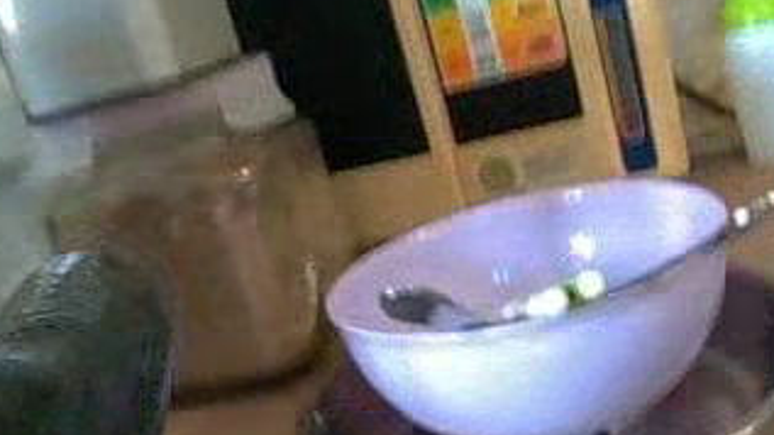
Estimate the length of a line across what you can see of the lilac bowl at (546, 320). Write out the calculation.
Actual span ≈ 12.4 cm
Endpoints: (354, 359), (723, 285)
Span in pixels = √((723 - 354)² + (359 - 285)²) = 376 px
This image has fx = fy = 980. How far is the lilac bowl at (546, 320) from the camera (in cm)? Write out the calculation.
Depth = focal length × actual span / span in pixels = 980 × 12.4 / 376 = 32.3 cm
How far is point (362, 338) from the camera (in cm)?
31.7
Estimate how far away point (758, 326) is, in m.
0.347
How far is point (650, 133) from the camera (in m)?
0.524
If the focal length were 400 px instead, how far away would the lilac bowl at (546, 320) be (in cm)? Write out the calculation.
Depth = focal length × actual span / span in pixels = 400 × 12.4 / 376 = 13.2 cm
